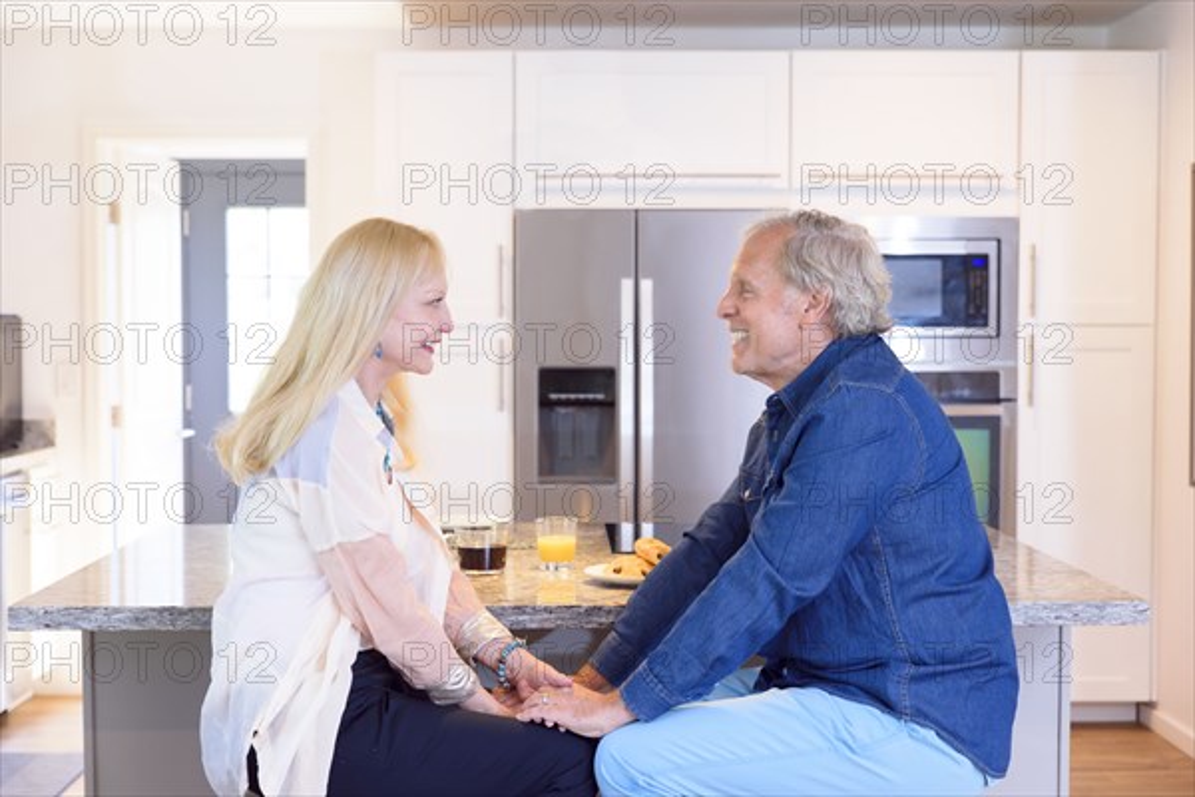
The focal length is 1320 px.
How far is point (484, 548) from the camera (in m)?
2.248
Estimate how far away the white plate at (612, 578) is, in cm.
215.4
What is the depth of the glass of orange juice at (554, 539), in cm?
227.5
